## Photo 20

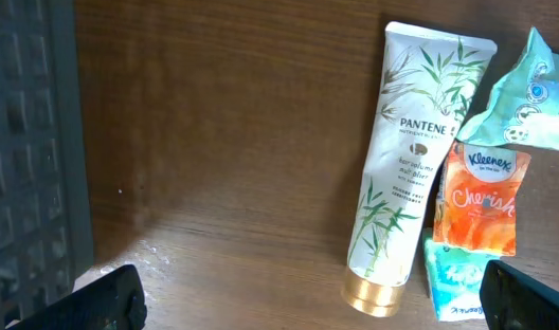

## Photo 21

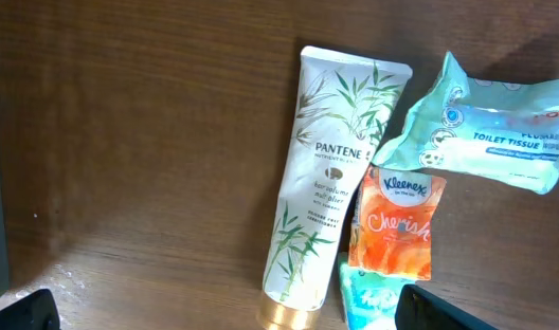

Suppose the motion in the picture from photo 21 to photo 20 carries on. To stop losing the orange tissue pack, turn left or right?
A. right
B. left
A.
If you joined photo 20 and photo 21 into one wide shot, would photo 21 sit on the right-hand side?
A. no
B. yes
B.
